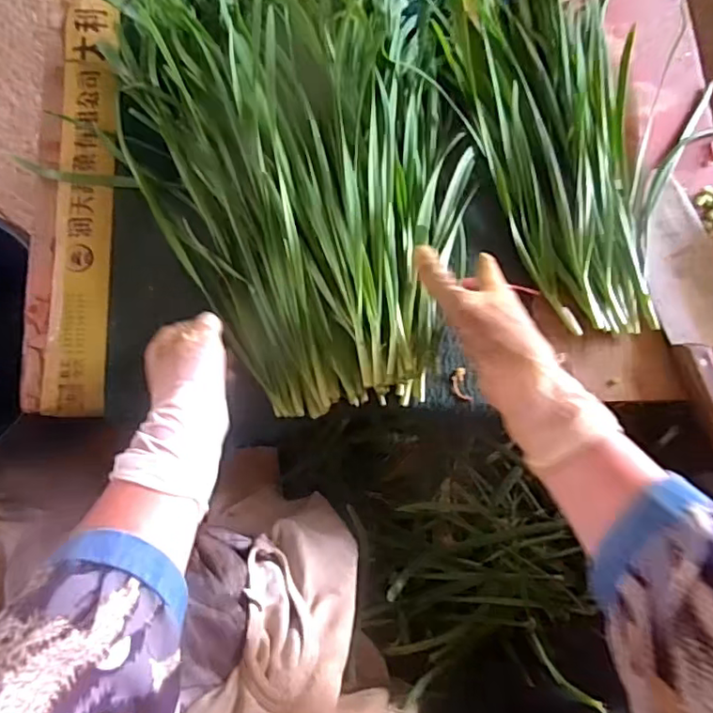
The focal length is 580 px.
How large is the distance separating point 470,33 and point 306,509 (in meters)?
0.543

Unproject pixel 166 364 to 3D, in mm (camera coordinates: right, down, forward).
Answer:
(-132, 5, 396)

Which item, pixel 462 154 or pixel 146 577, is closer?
pixel 146 577

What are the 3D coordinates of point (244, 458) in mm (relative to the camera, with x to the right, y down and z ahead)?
(-147, 134, 757)

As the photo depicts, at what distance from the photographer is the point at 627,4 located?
2.273ft

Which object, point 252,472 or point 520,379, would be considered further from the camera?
point 252,472

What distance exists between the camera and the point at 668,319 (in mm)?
583

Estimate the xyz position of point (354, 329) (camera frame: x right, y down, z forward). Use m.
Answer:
(-0.002, -0.021, 0.456)

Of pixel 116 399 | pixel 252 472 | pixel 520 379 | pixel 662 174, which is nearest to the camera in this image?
pixel 520 379

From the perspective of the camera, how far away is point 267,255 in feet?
1.598

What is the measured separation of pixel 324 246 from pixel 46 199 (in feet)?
0.914

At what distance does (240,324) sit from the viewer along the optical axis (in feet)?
1.674

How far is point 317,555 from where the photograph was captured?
1.874 feet

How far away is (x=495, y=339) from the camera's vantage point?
38.2cm

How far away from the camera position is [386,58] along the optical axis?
0.557 m

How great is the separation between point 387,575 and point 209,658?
0.345 meters

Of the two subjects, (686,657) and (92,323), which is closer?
(686,657)

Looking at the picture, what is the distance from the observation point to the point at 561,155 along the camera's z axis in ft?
1.932

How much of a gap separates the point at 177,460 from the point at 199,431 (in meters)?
0.032

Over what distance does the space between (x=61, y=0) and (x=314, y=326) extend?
453 mm

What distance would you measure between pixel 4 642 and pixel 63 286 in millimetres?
344

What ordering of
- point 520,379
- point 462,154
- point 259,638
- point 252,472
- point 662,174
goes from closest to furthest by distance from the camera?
point 520,379
point 259,638
point 462,154
point 662,174
point 252,472

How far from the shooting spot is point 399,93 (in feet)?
1.853
